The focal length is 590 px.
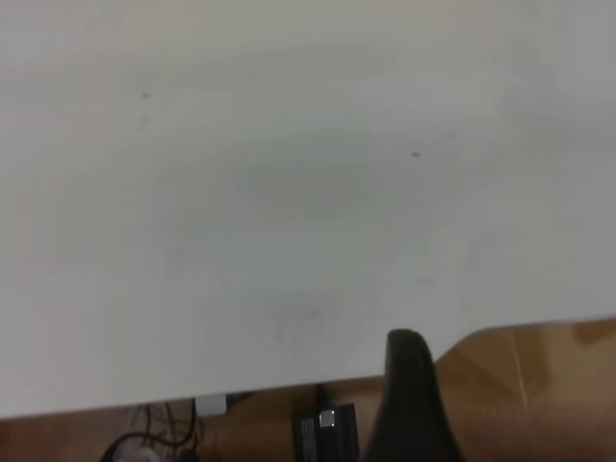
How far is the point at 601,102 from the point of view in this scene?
454 millimetres

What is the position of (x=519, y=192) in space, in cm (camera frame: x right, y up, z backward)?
(15.0, 3.3, -43.6)

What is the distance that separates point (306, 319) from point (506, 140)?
0.202 metres

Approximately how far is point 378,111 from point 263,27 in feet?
0.378

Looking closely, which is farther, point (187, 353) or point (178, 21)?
point (178, 21)

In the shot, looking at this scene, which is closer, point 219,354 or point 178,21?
point 219,354

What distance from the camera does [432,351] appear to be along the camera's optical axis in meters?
0.406

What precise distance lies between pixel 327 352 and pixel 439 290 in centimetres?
9.0

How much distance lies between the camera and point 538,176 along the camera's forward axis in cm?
43.9

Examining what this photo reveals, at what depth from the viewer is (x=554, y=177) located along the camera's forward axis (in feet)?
1.439

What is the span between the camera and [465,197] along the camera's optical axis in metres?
0.435

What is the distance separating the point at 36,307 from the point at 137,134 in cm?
14.4

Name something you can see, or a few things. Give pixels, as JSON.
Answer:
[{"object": "small black box", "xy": [327, 434]}, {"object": "brown wooden floor", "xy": [539, 386]}]

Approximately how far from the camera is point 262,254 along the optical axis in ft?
1.392

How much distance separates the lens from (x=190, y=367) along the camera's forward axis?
1.328 feet

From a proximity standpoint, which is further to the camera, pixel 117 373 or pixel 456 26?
pixel 456 26

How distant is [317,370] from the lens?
0.404m

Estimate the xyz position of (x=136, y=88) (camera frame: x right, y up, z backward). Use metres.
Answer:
(-0.137, 0.116, -0.457)
